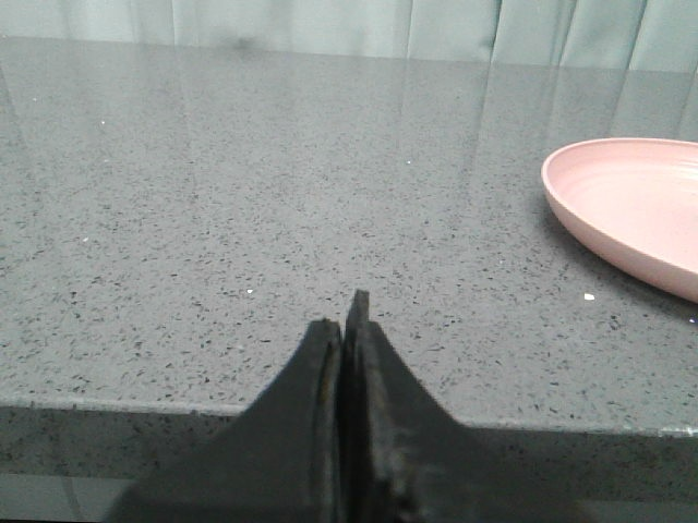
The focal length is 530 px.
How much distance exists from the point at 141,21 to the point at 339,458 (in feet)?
2.516

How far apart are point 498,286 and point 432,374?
0.242ft

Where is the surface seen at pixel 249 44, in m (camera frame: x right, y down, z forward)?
(-0.139, -0.267, 0.741)

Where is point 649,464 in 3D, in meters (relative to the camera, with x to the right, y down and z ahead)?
(0.105, 0.080, 0.188)

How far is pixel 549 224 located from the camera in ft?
1.042

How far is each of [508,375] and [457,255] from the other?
0.089m

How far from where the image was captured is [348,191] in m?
0.350

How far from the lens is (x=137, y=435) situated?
187mm

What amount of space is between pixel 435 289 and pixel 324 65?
1.641ft

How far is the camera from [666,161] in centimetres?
37.5

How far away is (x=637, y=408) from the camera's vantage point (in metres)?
0.194

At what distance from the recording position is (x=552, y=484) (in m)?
0.190

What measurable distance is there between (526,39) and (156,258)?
2.082 ft

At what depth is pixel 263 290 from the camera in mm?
247

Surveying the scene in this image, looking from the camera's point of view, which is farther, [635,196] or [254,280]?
[635,196]

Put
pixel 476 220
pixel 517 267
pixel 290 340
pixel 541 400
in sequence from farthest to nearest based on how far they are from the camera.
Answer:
pixel 476 220 → pixel 517 267 → pixel 290 340 → pixel 541 400

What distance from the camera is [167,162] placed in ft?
1.237

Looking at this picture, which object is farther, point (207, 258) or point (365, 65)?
point (365, 65)

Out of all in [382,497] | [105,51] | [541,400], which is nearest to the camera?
[382,497]

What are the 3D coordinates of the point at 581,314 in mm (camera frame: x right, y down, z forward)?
(104, 35, 242)

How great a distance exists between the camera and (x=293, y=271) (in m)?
0.262

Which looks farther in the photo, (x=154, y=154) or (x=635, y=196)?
(x=154, y=154)

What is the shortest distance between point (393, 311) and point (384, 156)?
0.195m
